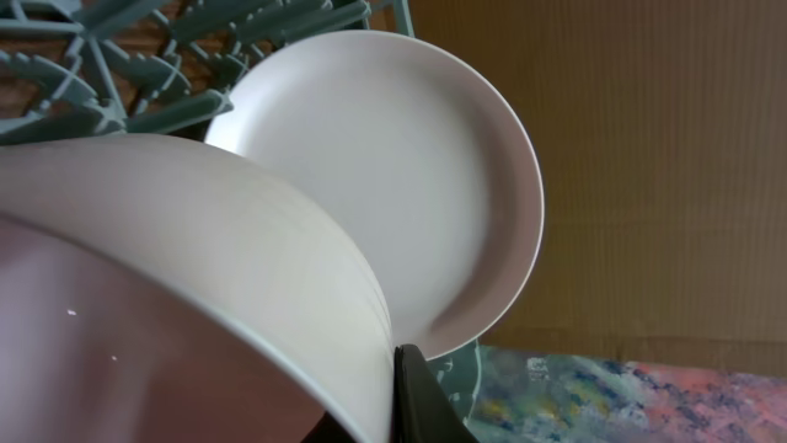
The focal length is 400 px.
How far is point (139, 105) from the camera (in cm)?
21.2
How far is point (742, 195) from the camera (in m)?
0.420
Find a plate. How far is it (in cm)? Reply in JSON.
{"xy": [370, 117], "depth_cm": 20.9}
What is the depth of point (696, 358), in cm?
50.5
